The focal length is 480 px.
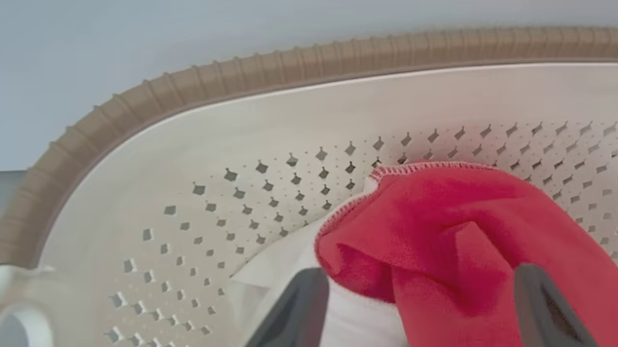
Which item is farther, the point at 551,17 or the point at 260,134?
the point at 260,134

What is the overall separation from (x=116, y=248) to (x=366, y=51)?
11.7cm

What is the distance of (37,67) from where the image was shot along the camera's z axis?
18.5 cm

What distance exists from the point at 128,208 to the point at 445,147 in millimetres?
126

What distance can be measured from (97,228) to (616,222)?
0.721 feet

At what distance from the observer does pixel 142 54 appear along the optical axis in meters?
0.177

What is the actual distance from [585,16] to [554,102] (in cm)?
3.8

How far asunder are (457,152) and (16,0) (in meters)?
0.155

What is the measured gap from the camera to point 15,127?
8.99 inches

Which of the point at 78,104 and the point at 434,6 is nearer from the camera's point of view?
the point at 434,6

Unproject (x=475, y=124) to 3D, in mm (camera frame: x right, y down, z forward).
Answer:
(67, -20, 187)

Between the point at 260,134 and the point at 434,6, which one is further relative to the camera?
the point at 260,134

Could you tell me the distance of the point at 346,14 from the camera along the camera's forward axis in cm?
15.5

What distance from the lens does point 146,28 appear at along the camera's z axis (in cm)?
16.4

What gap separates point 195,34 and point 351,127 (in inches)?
2.46

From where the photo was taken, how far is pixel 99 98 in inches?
8.01

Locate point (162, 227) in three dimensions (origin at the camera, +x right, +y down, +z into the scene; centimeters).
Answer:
(-5.7, 2.2, 20.7)

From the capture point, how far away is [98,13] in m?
0.158

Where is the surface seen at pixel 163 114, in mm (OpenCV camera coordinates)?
(-47, -19, 176)

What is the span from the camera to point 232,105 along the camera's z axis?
0.173m

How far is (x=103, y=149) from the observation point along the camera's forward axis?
17.7cm
